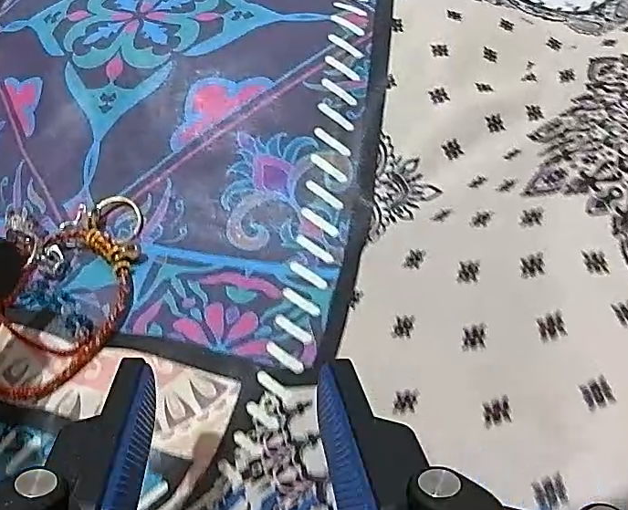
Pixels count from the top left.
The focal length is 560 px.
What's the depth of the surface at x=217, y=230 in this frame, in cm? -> Approximately 19.2 centimeters
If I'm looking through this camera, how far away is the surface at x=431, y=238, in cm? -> Approximately 16.5 centimeters
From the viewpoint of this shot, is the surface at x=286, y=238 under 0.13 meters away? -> No
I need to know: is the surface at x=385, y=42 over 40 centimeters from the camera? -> No
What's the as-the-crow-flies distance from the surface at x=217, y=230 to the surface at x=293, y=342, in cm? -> Approximately 5.0 centimeters
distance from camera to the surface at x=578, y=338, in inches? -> Approximately 4.5 inches
